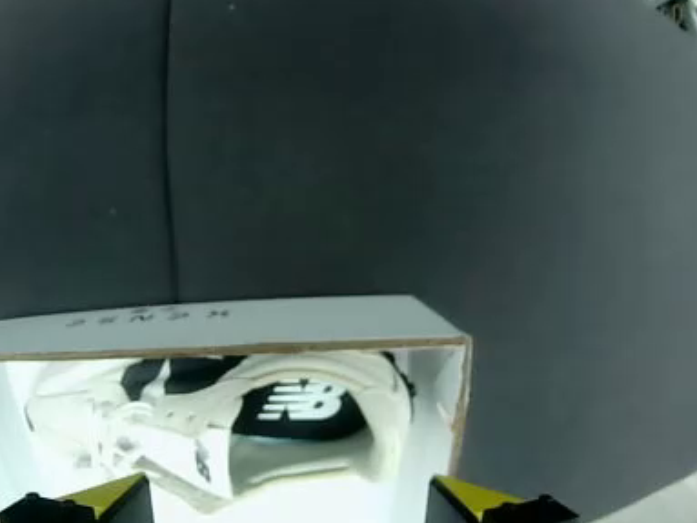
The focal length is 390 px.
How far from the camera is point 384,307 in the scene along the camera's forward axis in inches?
9.91

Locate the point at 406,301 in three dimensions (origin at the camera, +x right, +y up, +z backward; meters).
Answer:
(0.041, -0.027, -0.265)

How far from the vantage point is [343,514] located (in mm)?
296

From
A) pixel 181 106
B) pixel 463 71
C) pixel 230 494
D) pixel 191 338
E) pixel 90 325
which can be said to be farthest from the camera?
pixel 463 71

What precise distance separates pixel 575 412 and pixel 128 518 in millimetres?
392

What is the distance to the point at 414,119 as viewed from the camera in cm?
27.3

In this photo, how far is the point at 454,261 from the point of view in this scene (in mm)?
287

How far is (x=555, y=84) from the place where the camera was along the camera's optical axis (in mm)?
285

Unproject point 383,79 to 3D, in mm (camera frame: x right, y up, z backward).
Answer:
(30, 138, -268)

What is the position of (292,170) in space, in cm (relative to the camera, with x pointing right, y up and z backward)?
(-3.8, 6.5, -26.6)

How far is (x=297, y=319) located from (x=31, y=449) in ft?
1.03

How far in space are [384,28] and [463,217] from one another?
16.0cm

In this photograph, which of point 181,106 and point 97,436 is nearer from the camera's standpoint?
point 97,436

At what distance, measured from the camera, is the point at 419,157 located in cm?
27.6

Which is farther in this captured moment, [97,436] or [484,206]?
[484,206]

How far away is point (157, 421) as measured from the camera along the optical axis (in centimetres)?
17.2

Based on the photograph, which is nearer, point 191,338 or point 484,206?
point 191,338

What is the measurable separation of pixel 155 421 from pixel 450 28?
35.1 centimetres

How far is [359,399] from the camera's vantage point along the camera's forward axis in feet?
0.61

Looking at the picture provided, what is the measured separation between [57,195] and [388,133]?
261 millimetres

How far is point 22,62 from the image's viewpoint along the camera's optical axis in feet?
0.72

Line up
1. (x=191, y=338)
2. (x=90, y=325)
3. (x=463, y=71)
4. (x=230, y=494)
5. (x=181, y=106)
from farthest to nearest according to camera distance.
(x=463, y=71)
(x=181, y=106)
(x=90, y=325)
(x=191, y=338)
(x=230, y=494)

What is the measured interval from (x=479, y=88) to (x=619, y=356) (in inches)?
11.40
